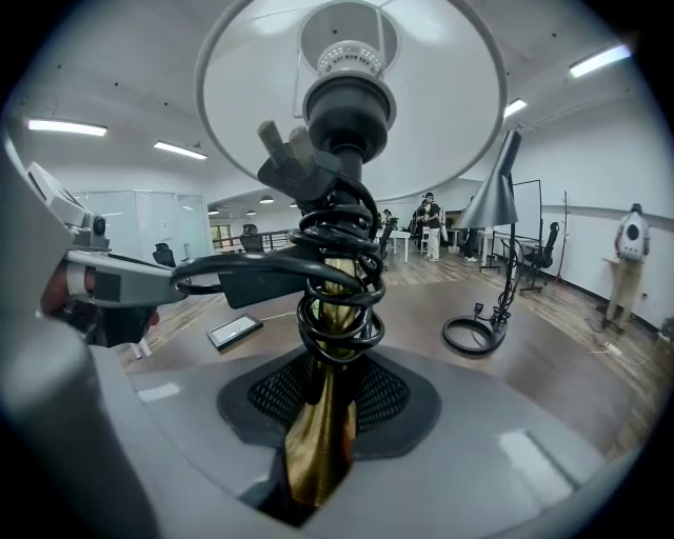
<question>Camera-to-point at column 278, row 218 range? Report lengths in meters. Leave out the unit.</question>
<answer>4.46</answer>
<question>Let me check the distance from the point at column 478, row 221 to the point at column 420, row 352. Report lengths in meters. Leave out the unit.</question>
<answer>0.30</answer>
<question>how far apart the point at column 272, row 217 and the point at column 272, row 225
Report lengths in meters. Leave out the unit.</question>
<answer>0.25</answer>
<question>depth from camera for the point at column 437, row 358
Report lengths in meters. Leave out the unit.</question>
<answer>0.27</answer>
